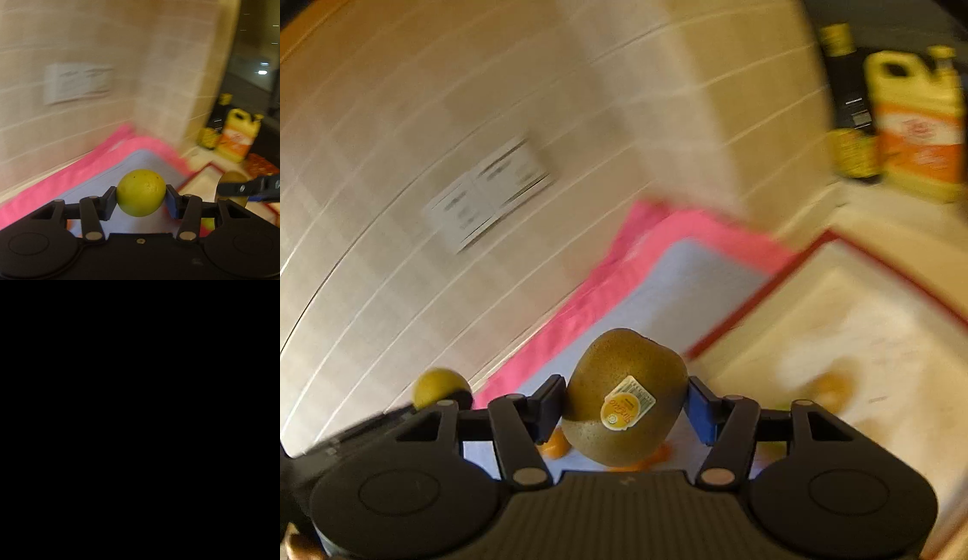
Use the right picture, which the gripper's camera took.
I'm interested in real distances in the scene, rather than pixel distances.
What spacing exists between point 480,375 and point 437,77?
46.2 centimetres

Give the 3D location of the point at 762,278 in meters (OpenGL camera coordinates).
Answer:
(0.169, 0.035, -0.372)

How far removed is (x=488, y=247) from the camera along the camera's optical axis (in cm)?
42.0

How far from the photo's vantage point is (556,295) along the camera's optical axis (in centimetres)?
50.7

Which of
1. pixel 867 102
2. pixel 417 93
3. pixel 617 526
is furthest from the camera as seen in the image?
pixel 867 102

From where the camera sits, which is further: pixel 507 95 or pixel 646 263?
pixel 646 263

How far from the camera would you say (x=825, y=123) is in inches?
14.64

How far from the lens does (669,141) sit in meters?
0.384

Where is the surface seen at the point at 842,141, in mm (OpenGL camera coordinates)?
(344, 261, -373)

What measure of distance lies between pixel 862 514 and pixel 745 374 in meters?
0.301

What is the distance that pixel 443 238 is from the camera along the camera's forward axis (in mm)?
375

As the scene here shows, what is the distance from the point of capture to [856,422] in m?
0.227

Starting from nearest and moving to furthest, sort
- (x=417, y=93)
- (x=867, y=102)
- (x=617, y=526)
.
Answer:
(x=617, y=526) → (x=417, y=93) → (x=867, y=102)

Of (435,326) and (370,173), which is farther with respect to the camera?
(435,326)

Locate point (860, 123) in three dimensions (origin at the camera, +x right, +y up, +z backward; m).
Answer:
(0.352, 0.275, -0.328)

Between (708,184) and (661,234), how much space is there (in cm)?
11.9

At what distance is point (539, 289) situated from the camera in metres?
0.488

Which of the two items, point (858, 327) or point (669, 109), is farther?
point (669, 109)

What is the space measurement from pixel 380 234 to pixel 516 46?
311 mm

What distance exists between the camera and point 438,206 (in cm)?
35.4

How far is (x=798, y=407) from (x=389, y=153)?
1.532 feet

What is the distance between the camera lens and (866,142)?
0.338 m

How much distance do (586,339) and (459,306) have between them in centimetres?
19.8
